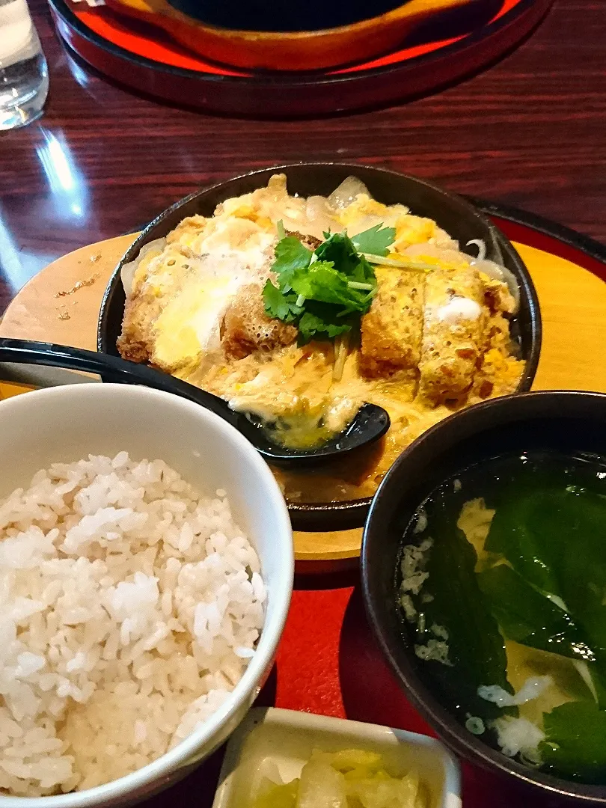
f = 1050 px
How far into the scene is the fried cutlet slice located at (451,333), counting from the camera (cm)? 43 cm
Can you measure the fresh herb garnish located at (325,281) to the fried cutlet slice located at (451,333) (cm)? 6 cm
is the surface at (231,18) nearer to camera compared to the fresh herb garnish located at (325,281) No
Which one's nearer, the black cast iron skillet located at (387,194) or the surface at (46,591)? The surface at (46,591)
